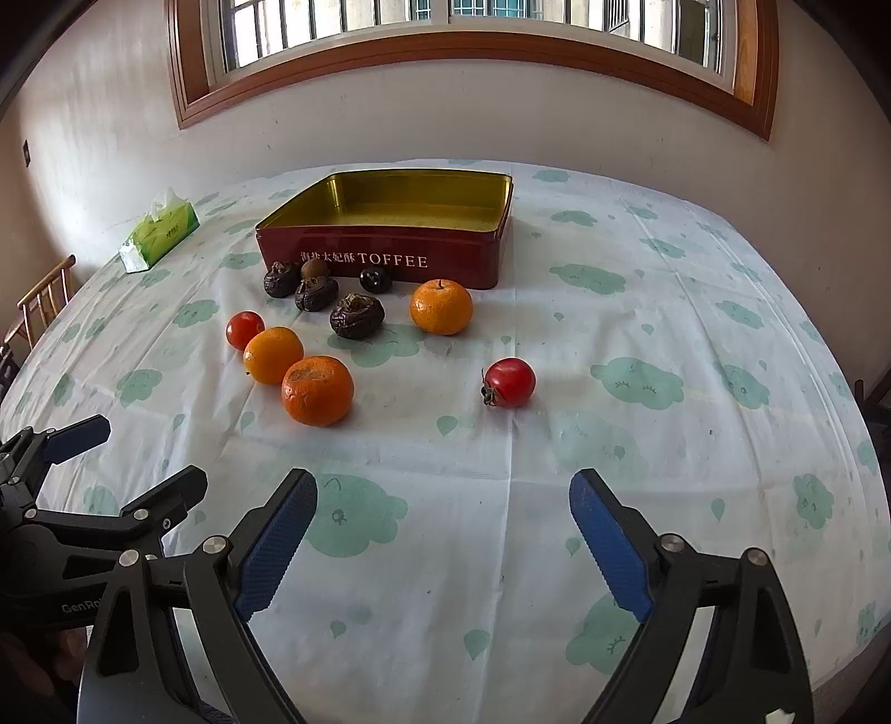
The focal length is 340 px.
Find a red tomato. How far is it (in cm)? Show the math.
Location: (508, 383)
Edges: (484, 379), (534, 385)
Span in the image = sqrt((534 - 484)^2 + (385 - 379)^2) = 50 px
Physical span ≈ 2.8 cm
Distance from the camera = focal length * physical span / span in the image = 340 * 2.8 / 50 = 19.0 cm
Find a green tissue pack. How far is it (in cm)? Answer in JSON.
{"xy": [171, 219], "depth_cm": 38.3}
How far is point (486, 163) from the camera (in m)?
0.522
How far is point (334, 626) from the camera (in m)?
0.120
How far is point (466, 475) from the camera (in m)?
0.170
